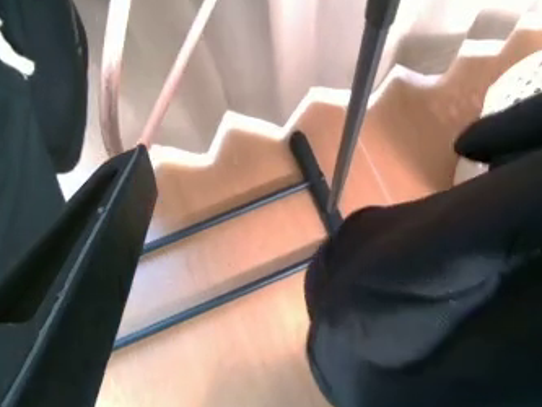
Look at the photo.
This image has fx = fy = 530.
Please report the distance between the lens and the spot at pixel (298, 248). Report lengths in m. 1.18 meters.
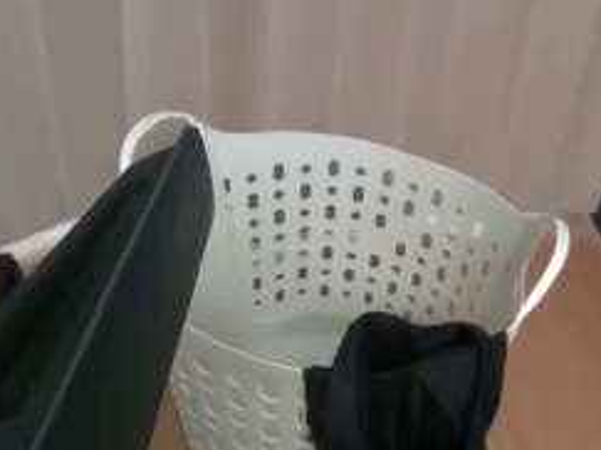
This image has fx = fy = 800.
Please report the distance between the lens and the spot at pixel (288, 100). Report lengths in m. 1.14 meters.
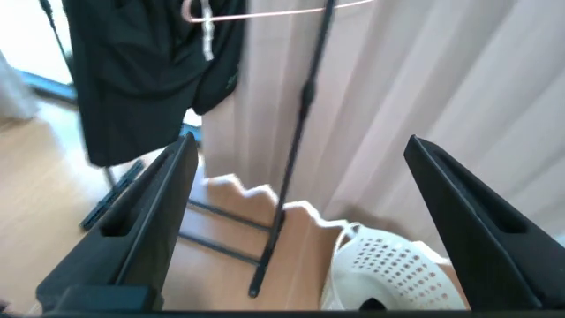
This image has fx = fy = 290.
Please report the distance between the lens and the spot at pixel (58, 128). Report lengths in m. 1.53 meters.
